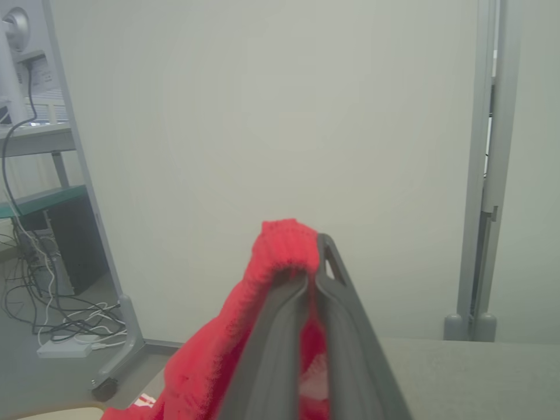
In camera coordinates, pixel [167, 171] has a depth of 76.7cm.
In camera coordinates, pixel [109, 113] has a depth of 78.1cm.
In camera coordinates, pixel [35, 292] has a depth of 144.0cm.
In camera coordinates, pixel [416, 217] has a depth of 58.7cm.
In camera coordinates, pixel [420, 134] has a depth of 54.8cm.
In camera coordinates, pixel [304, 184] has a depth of 65.3cm.
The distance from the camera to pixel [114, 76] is 74.9cm.
